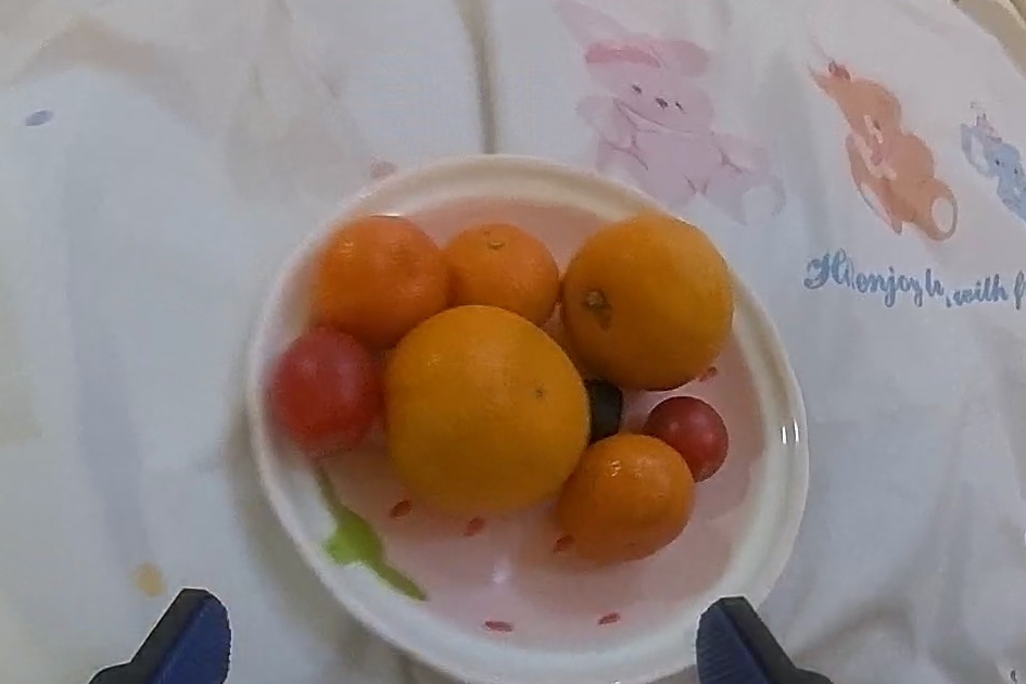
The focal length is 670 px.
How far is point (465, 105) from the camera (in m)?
0.28
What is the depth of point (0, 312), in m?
0.18
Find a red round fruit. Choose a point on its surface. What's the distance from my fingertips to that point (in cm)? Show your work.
Where the fingertips would meet: at (459, 597), depth ≈ 13.1 cm
Red round fruit: at (327, 390), depth ≈ 18.4 cm
Forward = object depth - fingertip depth = 18.4 - 13.1 = 5.3 cm
Right of the fingertips ≈ -3.7 cm
Down from the fingertips ≈ -4.4 cm
Straight-line distance = √(forward² + right² + down²) = √(5.3² + (-3.7)² + (-4.4)²) = 7.8 cm
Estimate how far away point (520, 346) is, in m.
0.19
